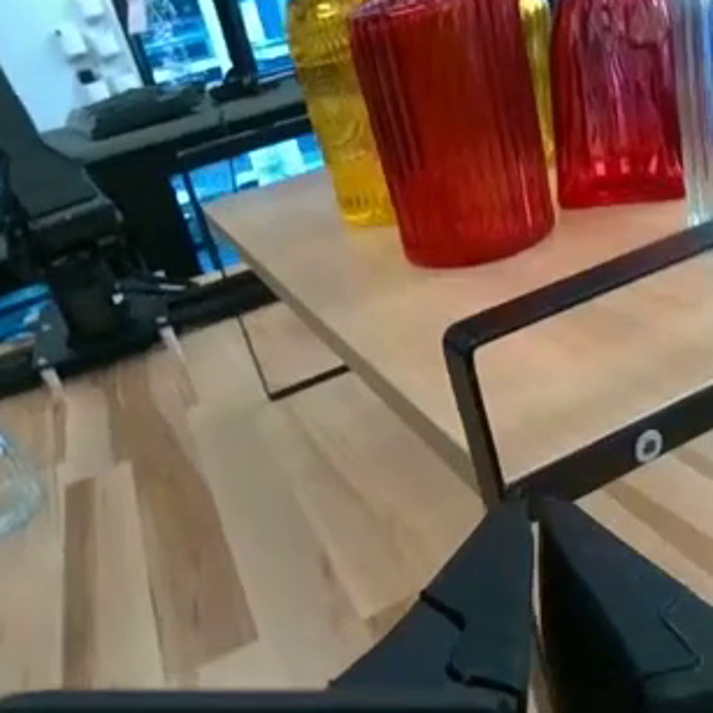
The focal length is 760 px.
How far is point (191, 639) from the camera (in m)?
0.349
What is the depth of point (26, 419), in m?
0.621
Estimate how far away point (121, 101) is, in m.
1.149
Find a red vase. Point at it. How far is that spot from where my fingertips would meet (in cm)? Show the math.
Where the fingertips would meet: at (532, 533), depth ~ 10.9 cm
Red vase: at (435, 31), depth ~ 24.4 cm
Forward = object depth - fingertip depth = 24.4 - 10.9 = 13.5 cm
Right of the fingertips ~ -1.8 cm
Down from the fingertips ~ -14.0 cm
Straight-line distance = sqrt(forward**2 + right**2 + down**2) = sqrt(13.5**2 + (-1.8)**2 + (-14.0)**2) = 19.5 cm
